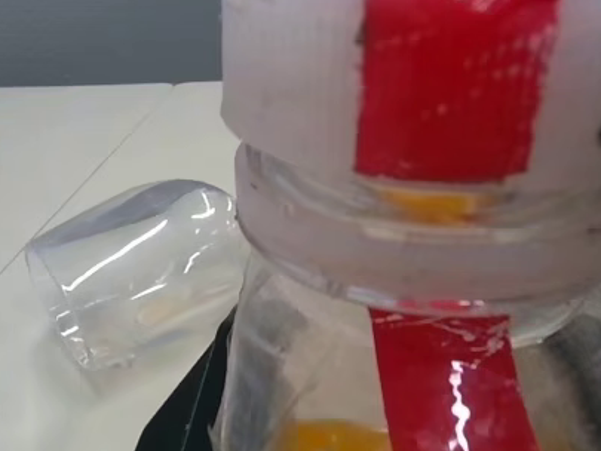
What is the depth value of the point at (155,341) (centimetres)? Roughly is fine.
26
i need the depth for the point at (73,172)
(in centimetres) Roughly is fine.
45
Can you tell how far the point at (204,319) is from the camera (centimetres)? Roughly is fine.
27
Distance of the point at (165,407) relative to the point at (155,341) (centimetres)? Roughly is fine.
20
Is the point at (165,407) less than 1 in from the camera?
no
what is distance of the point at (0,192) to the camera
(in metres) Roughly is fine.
0.43
